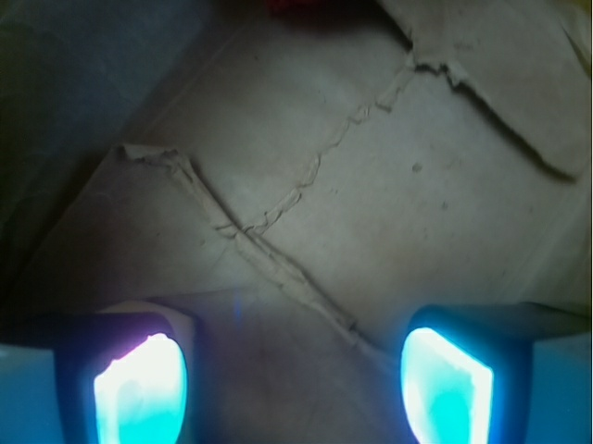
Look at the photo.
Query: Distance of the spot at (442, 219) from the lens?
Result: The depth is 12.2 centimeters.
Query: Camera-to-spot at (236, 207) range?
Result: 13.4 centimeters or so.
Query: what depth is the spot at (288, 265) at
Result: Roughly 12.7 centimeters.
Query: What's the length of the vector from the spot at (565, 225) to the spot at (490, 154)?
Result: Close to 4.1 centimeters.
